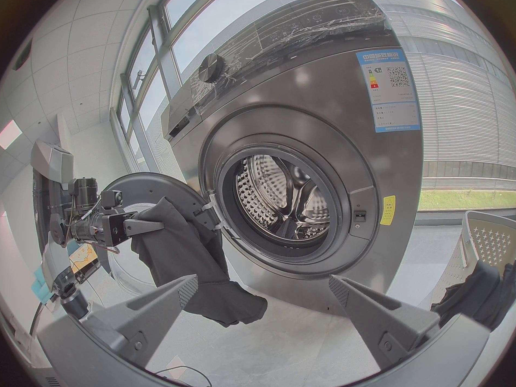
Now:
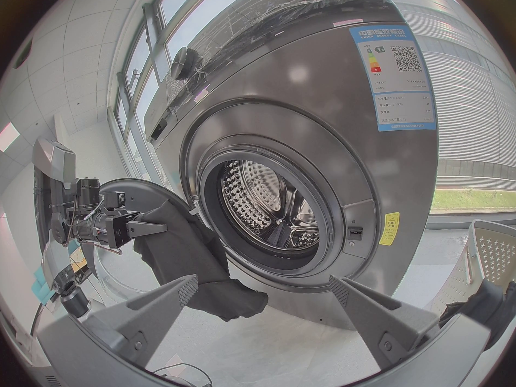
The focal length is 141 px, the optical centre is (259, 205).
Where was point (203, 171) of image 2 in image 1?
[224, 166]
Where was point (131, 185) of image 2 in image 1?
[150, 178]
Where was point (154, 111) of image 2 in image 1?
[174, 110]
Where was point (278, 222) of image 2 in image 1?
[284, 218]
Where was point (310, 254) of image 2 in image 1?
[317, 243]
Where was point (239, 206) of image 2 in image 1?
[248, 203]
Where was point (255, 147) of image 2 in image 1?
[277, 144]
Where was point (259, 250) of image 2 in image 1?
[270, 242]
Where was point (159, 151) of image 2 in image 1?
[176, 148]
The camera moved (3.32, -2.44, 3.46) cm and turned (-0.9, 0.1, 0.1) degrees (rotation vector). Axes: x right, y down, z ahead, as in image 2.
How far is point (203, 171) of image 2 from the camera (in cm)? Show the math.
In image 1: (224, 166)
Lens distortion: small
Without the rotation = (224, 166) rotated by (0.9, -0.1, -0.1) degrees = (224, 164)
Disparity in x = 224 - 203 = 21 px
Pixels from centre = 224 - 259 = -35 px
Depth = (focal length * move right - pixels from centre * move ahead) / disparity = (141 * 3.32 - (-35) * 3.46) / 21 = (468.12 - (-121.1)) / 21 = 589.22 / 21 = 28.1 cm
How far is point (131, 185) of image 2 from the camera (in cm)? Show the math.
In image 1: (150, 178)
Lens distortion: too large to triangulate
Depth by eye: about 28.7 cm
